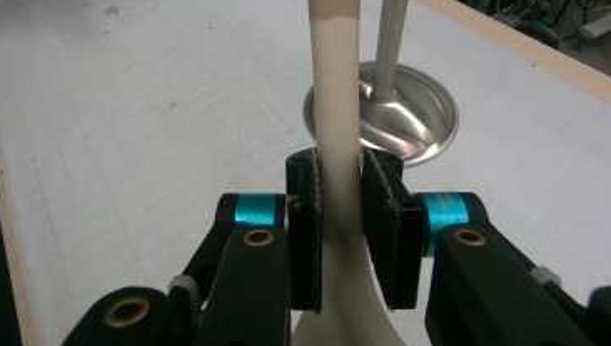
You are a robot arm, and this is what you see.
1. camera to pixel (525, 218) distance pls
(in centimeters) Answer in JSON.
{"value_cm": 27.9}
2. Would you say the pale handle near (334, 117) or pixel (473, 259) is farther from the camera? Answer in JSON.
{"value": "pale handle near (334, 117)"}
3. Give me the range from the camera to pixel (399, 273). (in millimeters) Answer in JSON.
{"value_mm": 79}
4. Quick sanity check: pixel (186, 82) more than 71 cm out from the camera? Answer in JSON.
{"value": false}
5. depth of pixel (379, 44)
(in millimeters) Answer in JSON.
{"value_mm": 295}
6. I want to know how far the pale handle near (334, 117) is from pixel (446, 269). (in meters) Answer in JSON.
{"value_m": 0.049}
